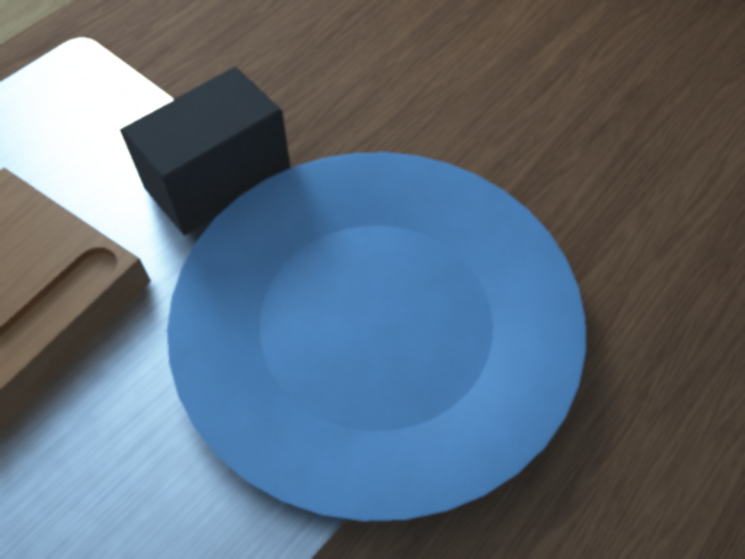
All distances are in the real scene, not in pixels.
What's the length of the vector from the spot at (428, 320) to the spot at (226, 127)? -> about 181 millimeters
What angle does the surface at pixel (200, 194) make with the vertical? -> about 0°
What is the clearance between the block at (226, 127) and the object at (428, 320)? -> about 8 millimeters
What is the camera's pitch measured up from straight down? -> about 32°
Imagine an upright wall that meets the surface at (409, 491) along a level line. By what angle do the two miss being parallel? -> about 76°
